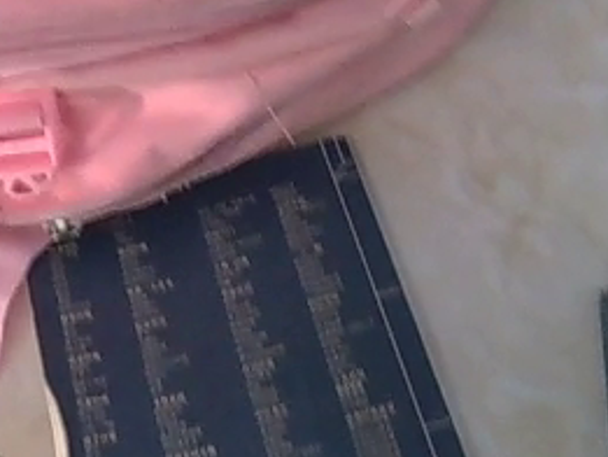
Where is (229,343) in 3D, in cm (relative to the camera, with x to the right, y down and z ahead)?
(-2.6, 4.0, 31.6)

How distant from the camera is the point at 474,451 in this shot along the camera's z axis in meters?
0.309

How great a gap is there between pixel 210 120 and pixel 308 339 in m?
0.082

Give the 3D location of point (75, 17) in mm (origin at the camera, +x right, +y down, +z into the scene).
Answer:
(-74, -68, 293)

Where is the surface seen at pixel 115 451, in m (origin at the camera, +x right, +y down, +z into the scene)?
(-0.062, 0.073, 0.294)

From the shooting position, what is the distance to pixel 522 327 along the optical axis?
328mm

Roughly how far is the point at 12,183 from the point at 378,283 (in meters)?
0.133

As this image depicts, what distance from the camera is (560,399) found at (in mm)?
316

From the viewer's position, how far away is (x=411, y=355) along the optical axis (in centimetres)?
31.8

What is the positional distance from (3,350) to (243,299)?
9.1cm

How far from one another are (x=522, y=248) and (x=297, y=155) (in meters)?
0.089

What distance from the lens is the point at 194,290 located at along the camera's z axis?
327mm

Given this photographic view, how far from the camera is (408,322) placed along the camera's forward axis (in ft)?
1.060

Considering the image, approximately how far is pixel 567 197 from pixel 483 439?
0.319 ft

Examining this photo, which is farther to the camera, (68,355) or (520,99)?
(520,99)

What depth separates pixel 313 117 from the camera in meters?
0.344

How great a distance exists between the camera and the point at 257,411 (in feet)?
1.000

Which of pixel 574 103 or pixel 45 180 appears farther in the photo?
pixel 574 103

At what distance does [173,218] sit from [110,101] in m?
0.053

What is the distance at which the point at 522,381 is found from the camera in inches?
12.57

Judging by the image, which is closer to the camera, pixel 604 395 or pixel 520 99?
pixel 604 395
